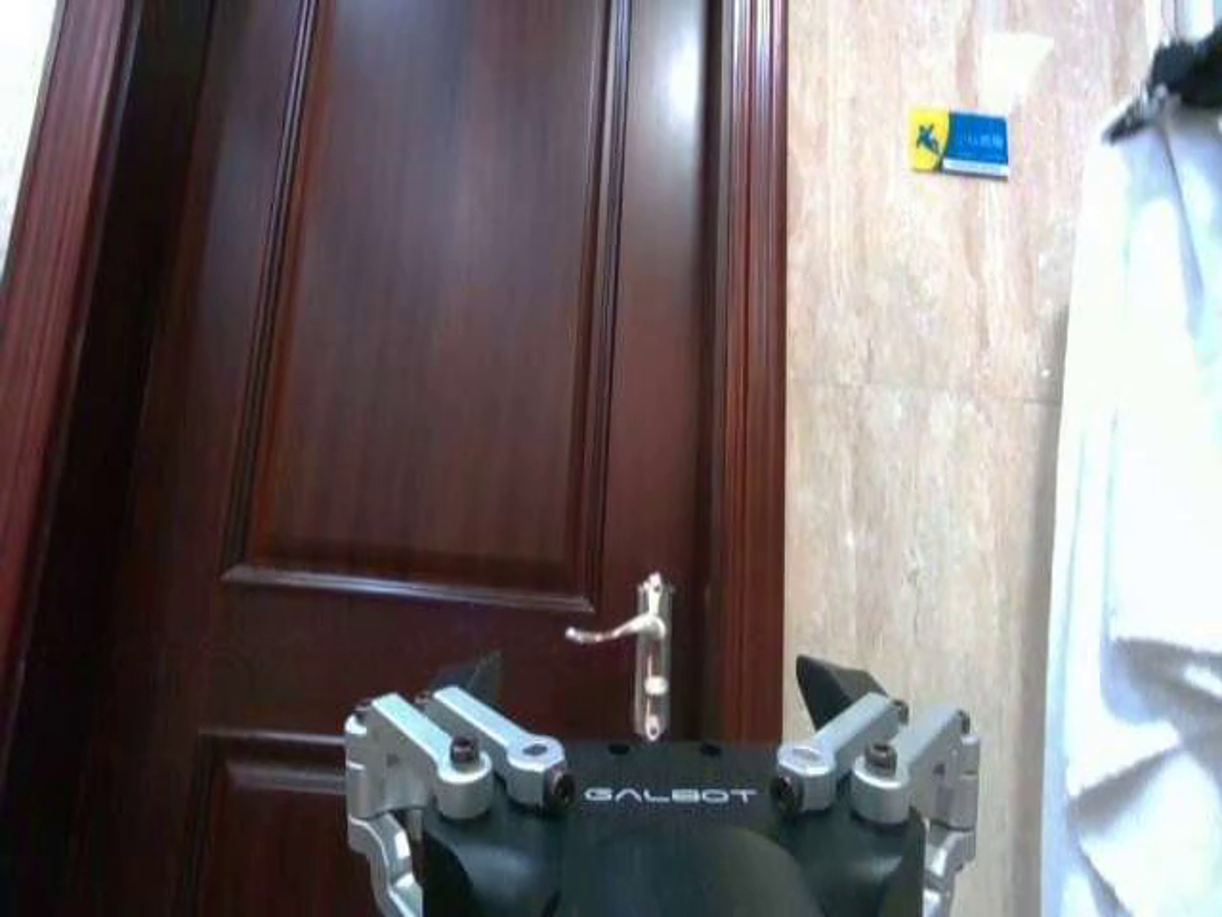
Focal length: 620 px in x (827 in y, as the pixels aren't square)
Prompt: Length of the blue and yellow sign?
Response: 11.9 cm

